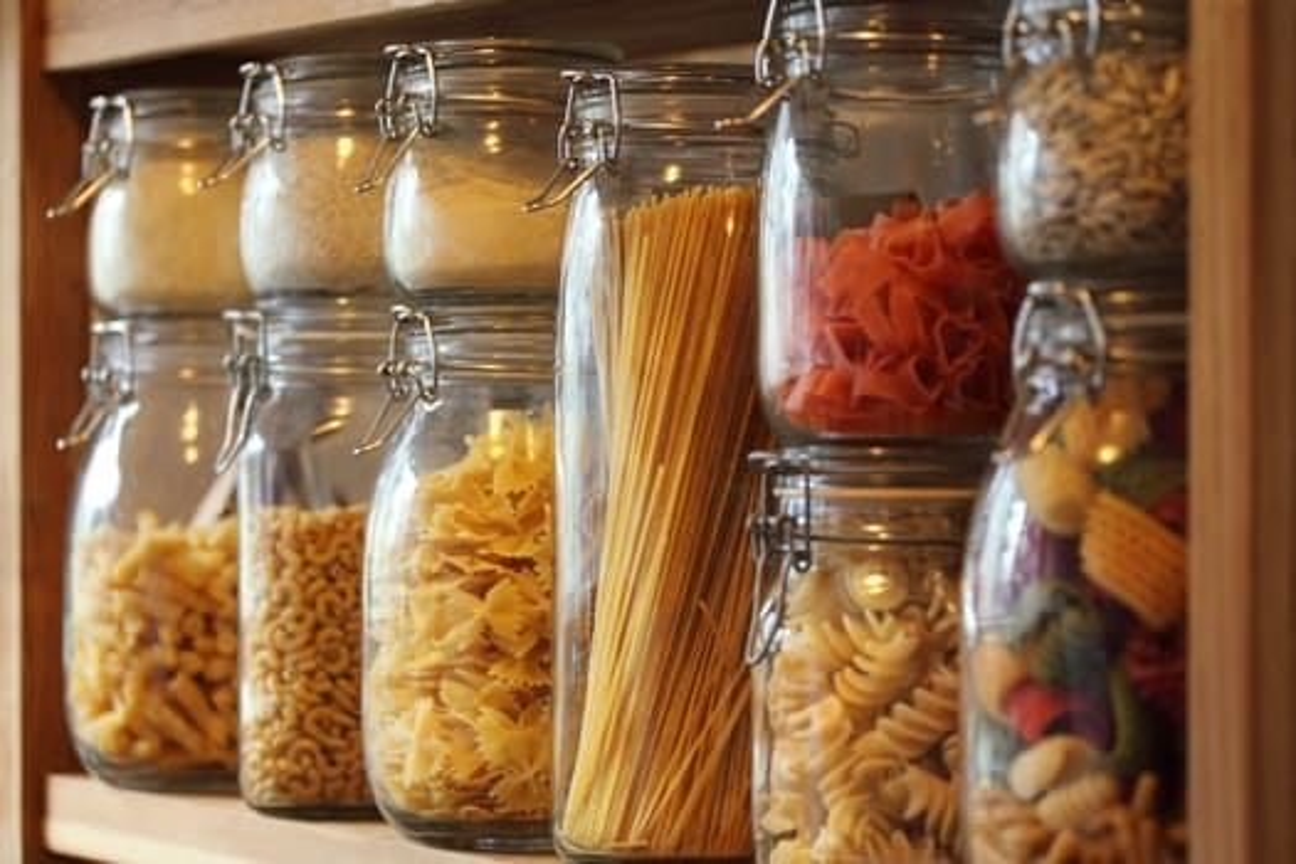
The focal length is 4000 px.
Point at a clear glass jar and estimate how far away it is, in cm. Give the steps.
Position in the image: (467, 581)
Edges: (457, 843), (472, 309)
Apparent size = √((472 - 457)² + (843 - 309)²) = 534 px
Real size ≈ 20.2 cm
Depth = focal length × real size / apparent size = 4000 × 20.2 / 534 = 151.3 cm
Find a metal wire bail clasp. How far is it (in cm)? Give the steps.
Position in the image: (243, 383)
Edges: (223, 472), (253, 312)
Apparent size = √((253 - 223)² + (472 - 312)²) = 163 px
Real size ≈ 6.8 cm
Depth = focal length × real size / apparent size = 4000 × 6.8 / 163 = 166.9 cm
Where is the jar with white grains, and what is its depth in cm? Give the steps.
Position in the image: (472, 164)
Edges: (455, 292), (490, 40)
Apparent size = √((490 - 455)² + (292 - 40)²) = 254 px
Real size ≈ 9.7 cm
Depth = focal length × real size / apparent size = 4000 × 9.7 / 254 = 152.8 cm
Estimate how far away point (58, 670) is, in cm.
175.4
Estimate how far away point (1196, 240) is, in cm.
119.8
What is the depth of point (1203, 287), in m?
1.20
